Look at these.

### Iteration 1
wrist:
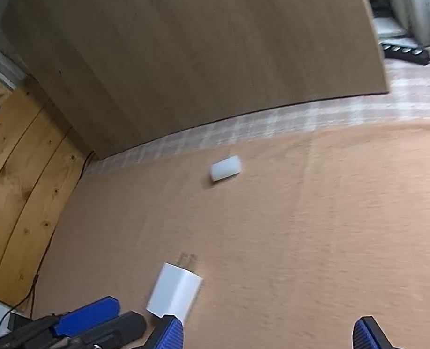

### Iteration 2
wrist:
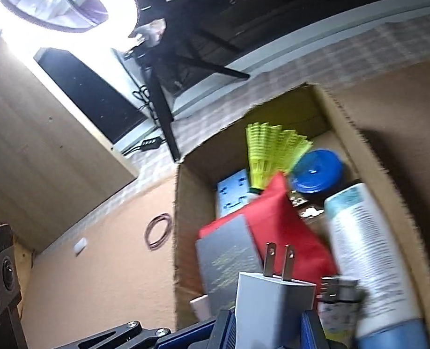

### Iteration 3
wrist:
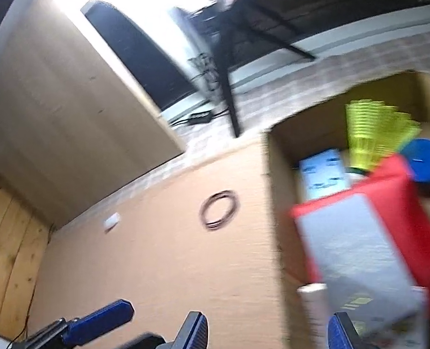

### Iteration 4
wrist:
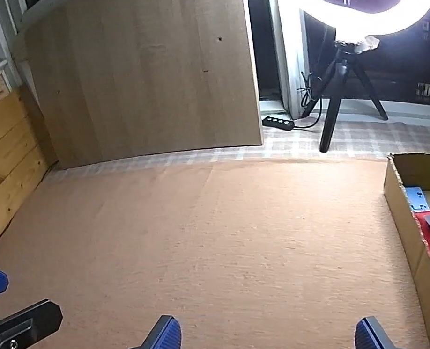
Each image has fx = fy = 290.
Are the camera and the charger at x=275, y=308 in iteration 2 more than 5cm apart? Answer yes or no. Yes.
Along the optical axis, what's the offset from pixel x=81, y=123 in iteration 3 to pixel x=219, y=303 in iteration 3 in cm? -24.3cm.
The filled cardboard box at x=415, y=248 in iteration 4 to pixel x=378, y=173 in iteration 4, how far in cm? 17.9cm.
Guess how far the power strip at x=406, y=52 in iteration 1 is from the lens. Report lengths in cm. 24.9cm.
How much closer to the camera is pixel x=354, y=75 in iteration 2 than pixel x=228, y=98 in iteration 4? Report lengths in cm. 17.9cm.
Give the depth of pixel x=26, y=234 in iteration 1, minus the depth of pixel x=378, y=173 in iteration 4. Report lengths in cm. 12.9cm.
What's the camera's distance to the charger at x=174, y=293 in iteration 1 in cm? 20.7cm.
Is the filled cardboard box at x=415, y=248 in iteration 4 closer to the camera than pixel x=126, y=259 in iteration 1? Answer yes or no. Yes.
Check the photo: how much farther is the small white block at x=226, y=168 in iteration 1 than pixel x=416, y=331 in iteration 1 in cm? 17.0cm.
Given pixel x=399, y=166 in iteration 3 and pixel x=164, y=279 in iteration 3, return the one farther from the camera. Pixel x=164, y=279 in iteration 3.
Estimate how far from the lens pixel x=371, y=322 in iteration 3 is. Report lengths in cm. 11.9cm.
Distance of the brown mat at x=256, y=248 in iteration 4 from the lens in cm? 34.2cm.
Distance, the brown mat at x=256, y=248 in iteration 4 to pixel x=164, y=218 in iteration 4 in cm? 15.8cm.
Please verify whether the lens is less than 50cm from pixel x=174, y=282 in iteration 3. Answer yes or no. Yes.
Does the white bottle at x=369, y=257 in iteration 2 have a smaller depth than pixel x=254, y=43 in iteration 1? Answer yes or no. Yes.
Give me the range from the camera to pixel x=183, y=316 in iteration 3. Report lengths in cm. 28.5cm.
